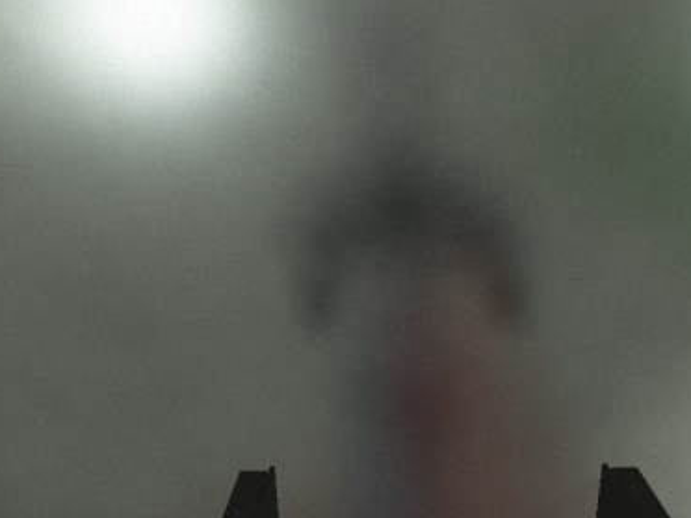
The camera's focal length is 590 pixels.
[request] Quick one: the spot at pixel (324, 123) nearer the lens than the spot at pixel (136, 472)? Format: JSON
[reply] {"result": true}
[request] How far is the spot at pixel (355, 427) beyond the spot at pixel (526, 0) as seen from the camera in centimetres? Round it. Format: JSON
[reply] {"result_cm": 4}
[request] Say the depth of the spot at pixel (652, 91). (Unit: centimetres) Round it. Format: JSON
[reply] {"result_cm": 14}
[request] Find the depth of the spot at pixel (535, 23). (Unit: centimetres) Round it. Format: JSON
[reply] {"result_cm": 13}
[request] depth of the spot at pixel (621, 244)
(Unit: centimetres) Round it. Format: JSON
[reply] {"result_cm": 15}
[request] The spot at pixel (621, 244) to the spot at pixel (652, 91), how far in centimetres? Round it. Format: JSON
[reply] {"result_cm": 4}
